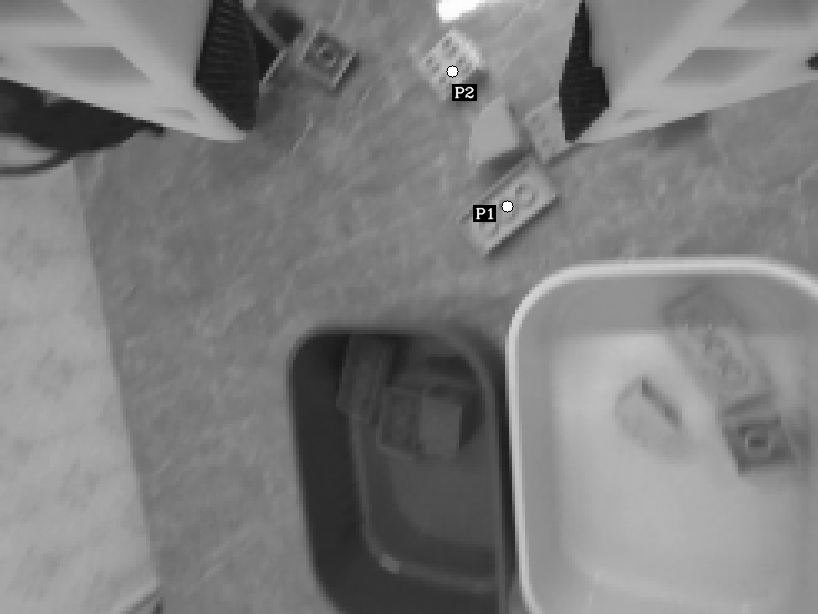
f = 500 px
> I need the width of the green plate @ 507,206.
approximately 3.3 cm
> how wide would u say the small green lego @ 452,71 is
approximately 3.5 cm
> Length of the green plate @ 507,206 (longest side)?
approximately 6.7 cm
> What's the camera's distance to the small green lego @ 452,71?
approximately 32.8 cm
